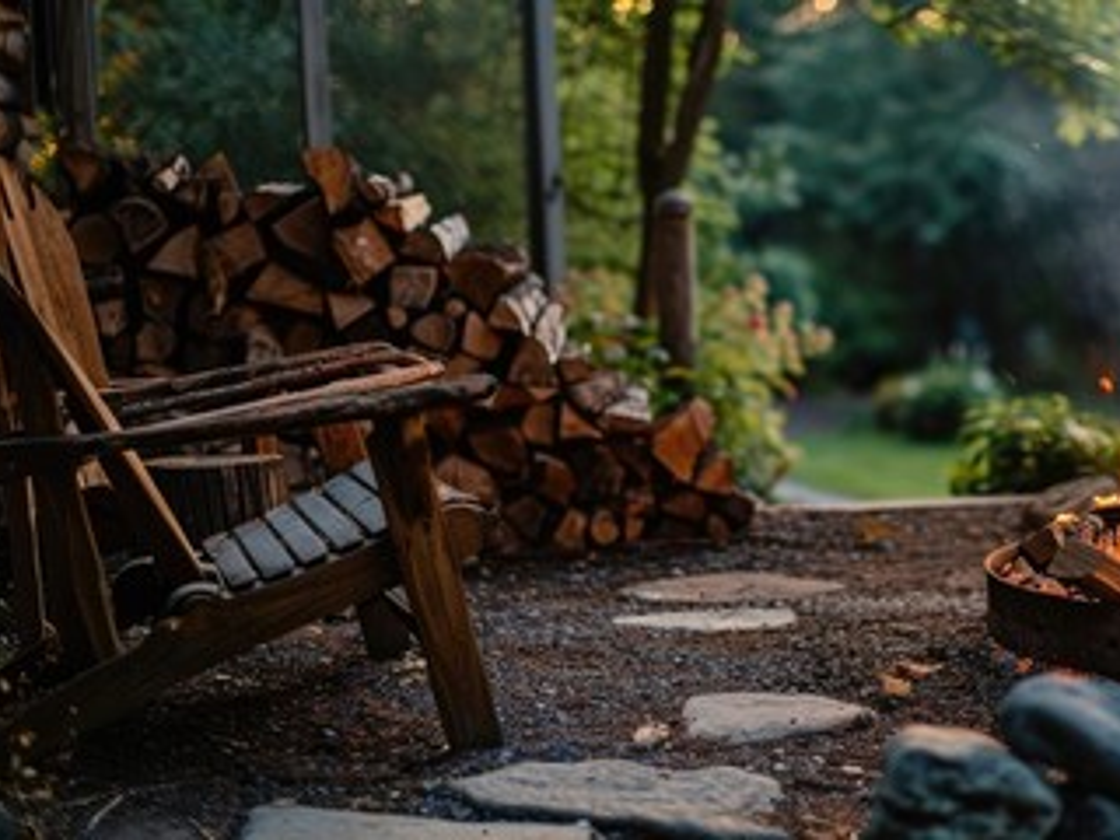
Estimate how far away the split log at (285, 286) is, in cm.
609.0
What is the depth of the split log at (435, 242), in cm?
615.2
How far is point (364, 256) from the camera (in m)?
6.043
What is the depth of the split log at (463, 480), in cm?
633.2
